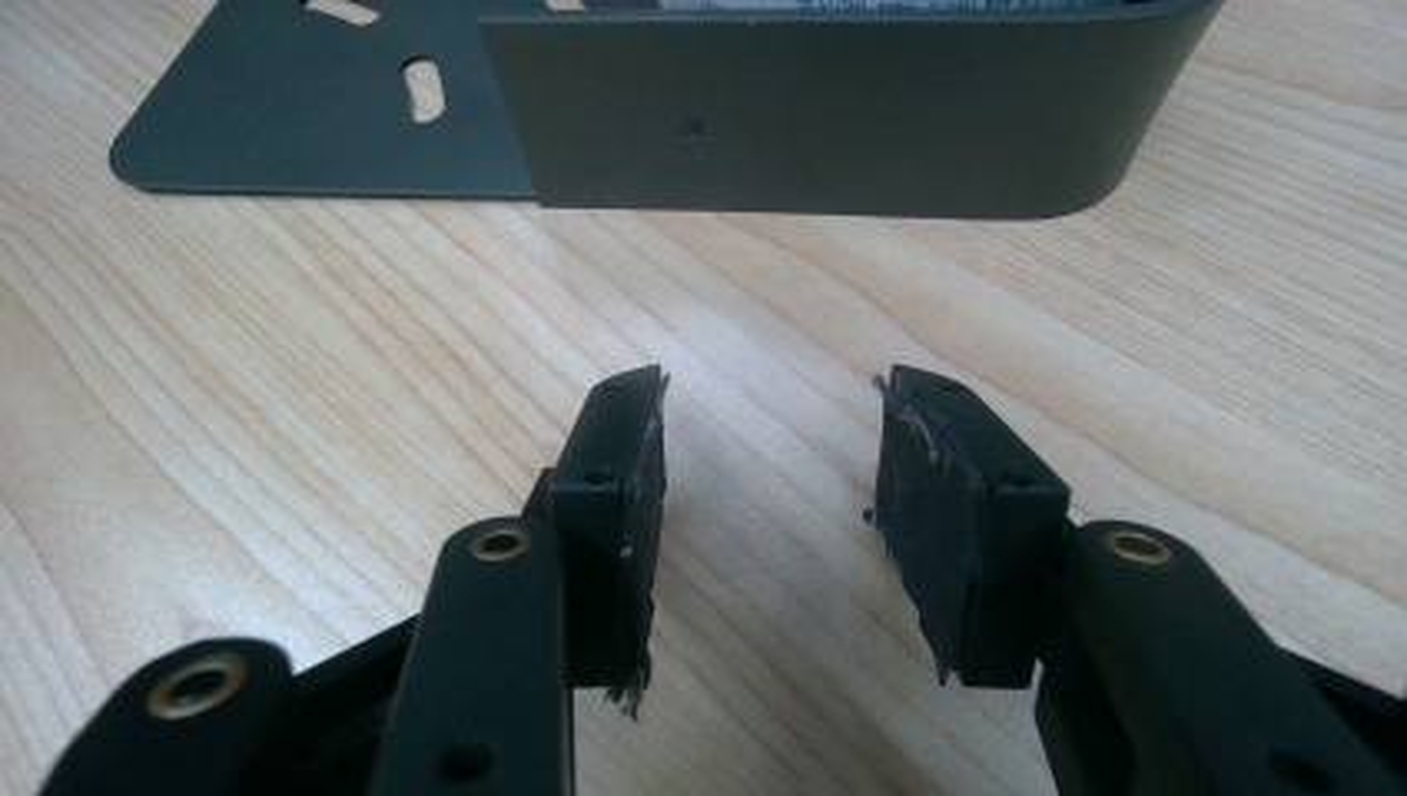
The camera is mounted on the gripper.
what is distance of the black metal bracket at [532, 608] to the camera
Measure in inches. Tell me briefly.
About 2.6 inches from the camera.
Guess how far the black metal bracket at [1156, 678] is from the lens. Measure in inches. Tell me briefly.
Maybe 2.2 inches.
